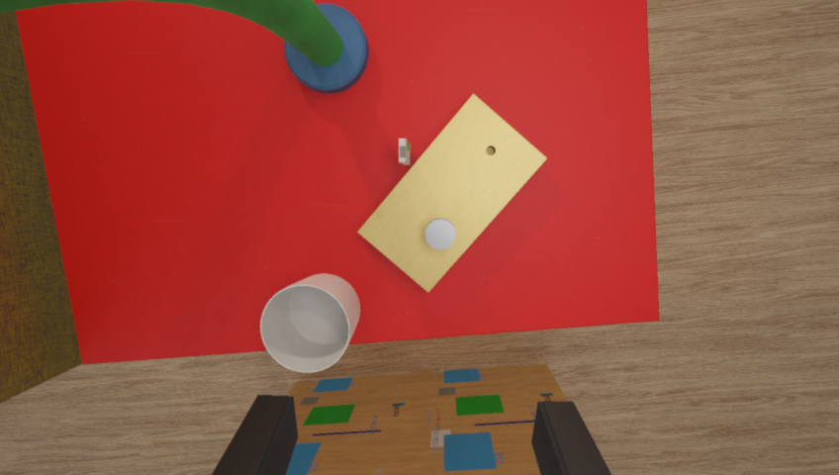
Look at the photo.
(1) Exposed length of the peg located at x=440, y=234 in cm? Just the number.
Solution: 2.1
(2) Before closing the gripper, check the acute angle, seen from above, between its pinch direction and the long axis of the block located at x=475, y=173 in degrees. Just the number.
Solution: 51
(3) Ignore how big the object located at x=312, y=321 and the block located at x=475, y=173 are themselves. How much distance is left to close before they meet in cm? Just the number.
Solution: 5.6
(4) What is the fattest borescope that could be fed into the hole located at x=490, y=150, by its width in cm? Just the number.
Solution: 1.1
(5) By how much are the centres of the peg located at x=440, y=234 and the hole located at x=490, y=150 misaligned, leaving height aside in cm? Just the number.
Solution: 10.3
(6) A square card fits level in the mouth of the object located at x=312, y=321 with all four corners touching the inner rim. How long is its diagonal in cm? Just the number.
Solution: 9.0
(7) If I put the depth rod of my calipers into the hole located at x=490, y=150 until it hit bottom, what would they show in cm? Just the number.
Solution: 1.9
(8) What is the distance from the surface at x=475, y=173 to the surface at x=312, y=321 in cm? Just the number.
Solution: 25.6
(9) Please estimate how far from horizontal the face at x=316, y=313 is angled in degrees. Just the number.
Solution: 0
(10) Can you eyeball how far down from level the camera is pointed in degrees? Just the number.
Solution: 83
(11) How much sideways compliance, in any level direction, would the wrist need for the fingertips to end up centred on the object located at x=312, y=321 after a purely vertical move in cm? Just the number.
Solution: 14.9
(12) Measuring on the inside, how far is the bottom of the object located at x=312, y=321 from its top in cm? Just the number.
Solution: 6.9
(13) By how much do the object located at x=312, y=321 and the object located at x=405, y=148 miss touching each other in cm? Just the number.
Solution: 14.8
